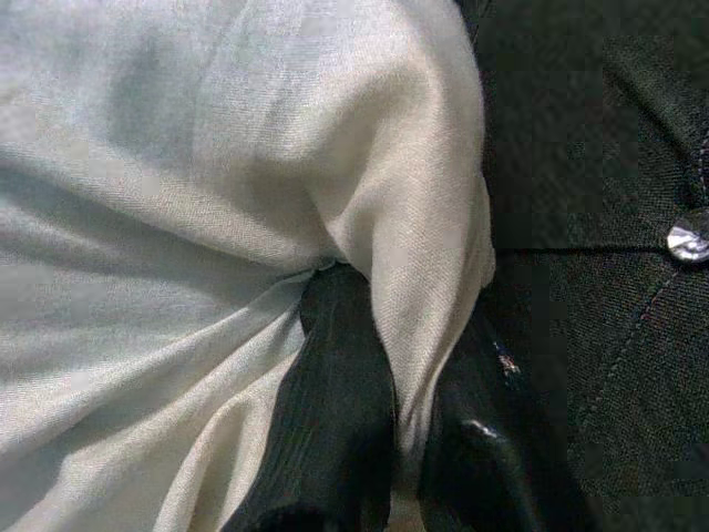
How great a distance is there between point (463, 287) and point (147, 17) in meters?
0.061

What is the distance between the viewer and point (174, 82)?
0.069m

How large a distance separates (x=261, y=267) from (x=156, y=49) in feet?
0.133

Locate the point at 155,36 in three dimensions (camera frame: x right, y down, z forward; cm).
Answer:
(-3.0, -3.4, 6.8)

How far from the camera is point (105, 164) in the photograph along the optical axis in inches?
2.98

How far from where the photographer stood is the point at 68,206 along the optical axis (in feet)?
0.263

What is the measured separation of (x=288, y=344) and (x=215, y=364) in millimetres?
15

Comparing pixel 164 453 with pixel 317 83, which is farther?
pixel 164 453

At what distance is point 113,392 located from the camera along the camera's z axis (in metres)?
0.087

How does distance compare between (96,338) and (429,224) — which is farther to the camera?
(96,338)

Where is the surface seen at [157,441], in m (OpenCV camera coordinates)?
(-0.037, 0.034, 0.085)

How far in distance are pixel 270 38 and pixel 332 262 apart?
3.8cm

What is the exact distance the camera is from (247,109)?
67 mm

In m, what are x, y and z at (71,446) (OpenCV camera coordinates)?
(-0.055, 0.036, 0.088)

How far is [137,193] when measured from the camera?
0.253 ft

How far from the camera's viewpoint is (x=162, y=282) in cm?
9.0

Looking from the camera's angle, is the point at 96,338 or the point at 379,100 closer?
the point at 379,100

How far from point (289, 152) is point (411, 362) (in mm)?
35

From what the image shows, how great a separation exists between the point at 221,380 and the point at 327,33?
6.4 centimetres

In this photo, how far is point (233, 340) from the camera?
3.58 inches

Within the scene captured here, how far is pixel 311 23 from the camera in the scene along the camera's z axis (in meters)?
0.065
